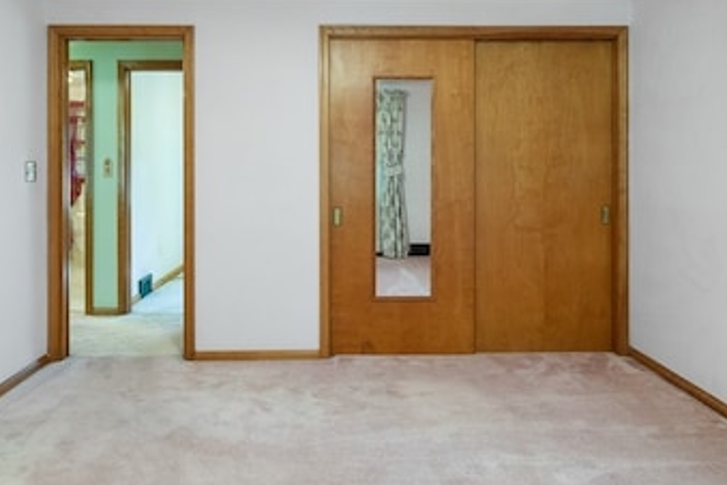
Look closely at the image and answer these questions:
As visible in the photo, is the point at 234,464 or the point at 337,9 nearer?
the point at 234,464

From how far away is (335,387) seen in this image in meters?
3.50

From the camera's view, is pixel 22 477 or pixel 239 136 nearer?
pixel 22 477

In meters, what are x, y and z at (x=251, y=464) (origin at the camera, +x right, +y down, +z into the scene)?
(-0.47, 0.90, 2.61)

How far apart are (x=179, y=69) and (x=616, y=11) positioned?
3.30 m

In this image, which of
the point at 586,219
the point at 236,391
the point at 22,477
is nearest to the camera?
the point at 22,477

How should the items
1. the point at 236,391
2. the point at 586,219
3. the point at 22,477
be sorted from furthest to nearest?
1. the point at 586,219
2. the point at 236,391
3. the point at 22,477

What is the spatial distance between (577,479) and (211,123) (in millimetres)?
2743

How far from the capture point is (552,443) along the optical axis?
2.85 metres

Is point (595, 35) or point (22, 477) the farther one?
point (595, 35)

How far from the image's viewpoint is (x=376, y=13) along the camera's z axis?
3.75 meters

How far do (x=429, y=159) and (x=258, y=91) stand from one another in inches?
46.6

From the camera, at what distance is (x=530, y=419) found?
10.1ft

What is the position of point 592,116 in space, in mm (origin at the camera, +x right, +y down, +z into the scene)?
(1498, -837, 4007)

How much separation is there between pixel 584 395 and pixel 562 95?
6.11 ft

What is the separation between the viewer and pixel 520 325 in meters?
4.14

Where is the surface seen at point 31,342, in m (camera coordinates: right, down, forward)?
(-2.00, 0.59, 3.65)

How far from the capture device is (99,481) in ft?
7.99

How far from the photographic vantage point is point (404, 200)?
3981 mm

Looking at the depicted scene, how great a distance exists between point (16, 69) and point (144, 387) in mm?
1946

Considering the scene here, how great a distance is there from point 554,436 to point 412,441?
0.64m

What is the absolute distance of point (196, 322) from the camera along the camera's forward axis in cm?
390

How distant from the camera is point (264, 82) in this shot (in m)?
3.75
